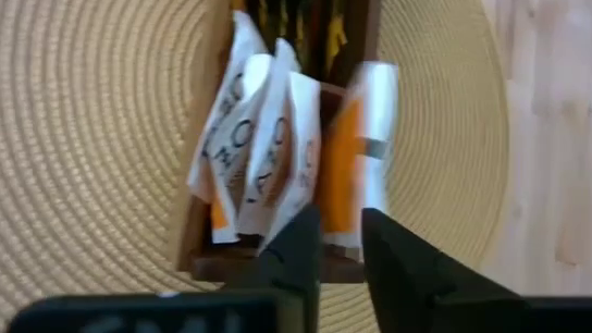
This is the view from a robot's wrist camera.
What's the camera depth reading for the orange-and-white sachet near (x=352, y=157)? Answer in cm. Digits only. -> 12.0
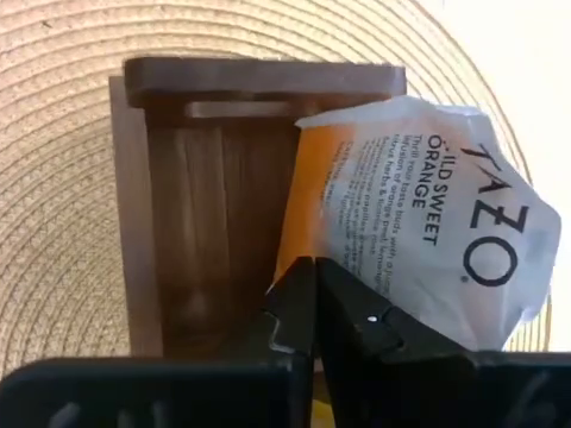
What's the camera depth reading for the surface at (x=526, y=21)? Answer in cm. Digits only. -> 19.4
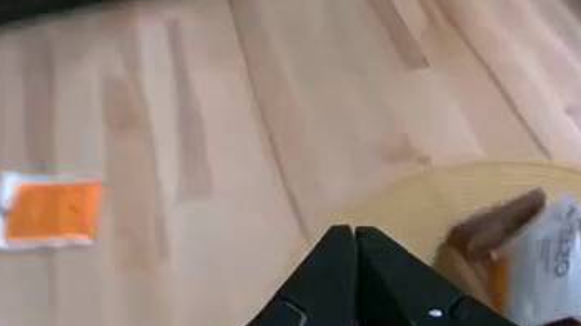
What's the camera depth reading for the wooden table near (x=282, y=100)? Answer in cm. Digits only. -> 49.6
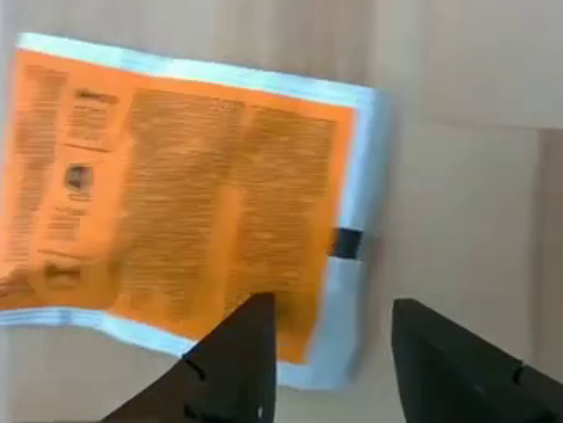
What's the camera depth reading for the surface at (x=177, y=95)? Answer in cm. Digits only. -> 11.4
